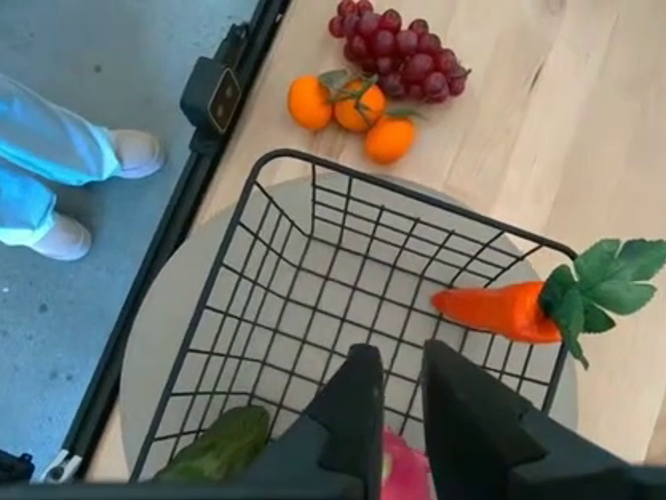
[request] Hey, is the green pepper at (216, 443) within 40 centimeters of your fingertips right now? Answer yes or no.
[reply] yes
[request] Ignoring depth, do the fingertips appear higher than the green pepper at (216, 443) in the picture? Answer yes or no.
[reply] yes
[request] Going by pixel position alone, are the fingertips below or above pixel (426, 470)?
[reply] above
